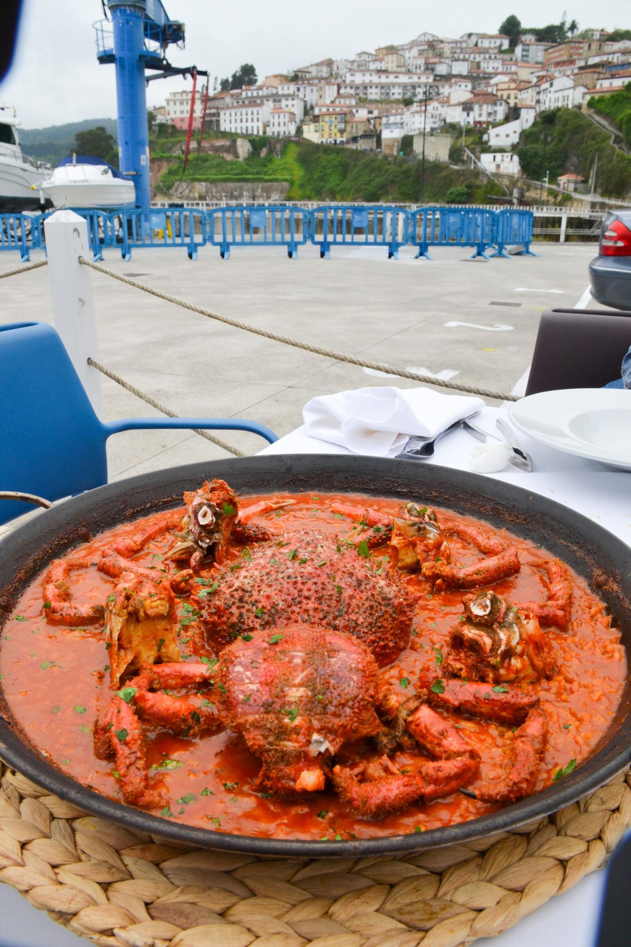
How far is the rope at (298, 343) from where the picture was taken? The depth is 352.3 cm.
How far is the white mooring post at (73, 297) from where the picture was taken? The depth is 360.6 cm.
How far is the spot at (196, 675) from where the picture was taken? The depth is 182.2 cm.
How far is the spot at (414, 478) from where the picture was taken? The depth is 242.8 cm.
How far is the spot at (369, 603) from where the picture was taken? The depth is 189.0 cm.
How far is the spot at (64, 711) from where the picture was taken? The depth is 181.7 cm.
